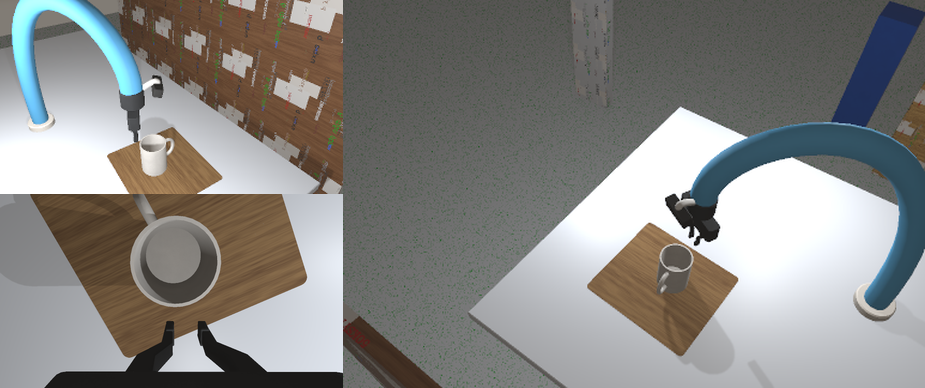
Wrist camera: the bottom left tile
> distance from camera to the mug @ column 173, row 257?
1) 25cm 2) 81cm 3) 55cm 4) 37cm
1
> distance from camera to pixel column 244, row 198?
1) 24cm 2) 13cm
1
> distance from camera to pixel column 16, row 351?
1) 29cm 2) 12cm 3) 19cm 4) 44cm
1
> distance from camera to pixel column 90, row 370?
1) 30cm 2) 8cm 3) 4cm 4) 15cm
1
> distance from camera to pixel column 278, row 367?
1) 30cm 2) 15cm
1
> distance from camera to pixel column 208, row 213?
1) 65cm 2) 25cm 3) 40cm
2
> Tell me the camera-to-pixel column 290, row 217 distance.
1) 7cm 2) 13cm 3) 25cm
3
